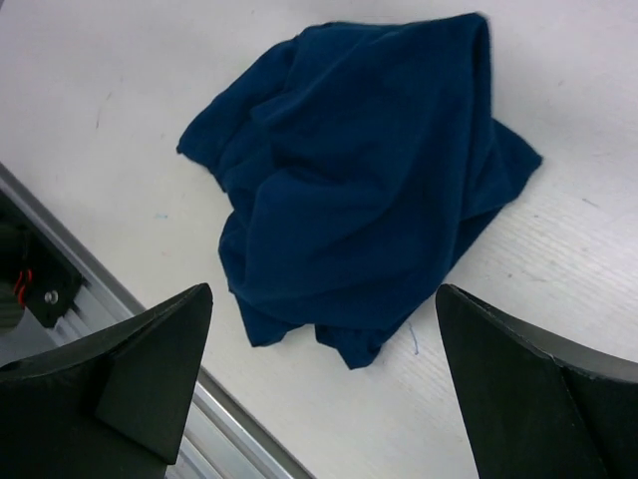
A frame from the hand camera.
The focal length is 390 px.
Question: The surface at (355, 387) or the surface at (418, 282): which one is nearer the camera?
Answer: surface at (418, 282)

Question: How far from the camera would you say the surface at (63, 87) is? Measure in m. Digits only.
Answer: 0.445

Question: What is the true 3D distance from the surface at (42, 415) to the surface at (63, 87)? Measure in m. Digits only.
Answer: 0.508

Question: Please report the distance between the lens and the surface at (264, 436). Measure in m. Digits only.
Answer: 0.317

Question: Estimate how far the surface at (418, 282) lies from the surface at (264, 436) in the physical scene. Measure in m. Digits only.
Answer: 0.183

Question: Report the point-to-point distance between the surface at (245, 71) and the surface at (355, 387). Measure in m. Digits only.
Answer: 0.284

